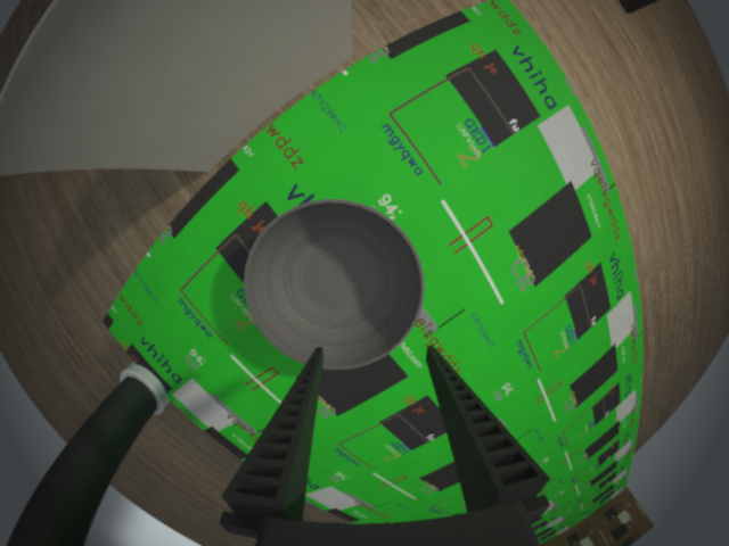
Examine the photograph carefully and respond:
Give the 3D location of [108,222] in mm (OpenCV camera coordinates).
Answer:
(-1312, -260, 1027)

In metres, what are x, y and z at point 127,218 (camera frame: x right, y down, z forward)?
(-1.158, -0.264, 1.031)

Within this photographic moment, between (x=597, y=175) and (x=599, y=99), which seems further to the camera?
(x=599, y=99)

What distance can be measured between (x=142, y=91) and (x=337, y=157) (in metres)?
0.498

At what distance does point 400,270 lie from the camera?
27.1 centimetres

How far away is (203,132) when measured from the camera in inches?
27.76

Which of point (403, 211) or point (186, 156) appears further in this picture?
point (186, 156)

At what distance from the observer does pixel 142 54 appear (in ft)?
0.915

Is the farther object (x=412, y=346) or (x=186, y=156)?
(x=186, y=156)

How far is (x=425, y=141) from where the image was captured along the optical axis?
0.256 metres

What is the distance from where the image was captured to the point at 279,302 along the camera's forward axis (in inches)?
11.06

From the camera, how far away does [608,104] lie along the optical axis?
923 mm

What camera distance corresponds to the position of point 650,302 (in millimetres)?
1281

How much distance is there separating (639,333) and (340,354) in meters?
0.541

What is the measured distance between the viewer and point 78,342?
122.9cm

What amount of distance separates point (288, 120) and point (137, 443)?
2.687 metres

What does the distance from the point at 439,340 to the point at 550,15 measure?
170.2 cm

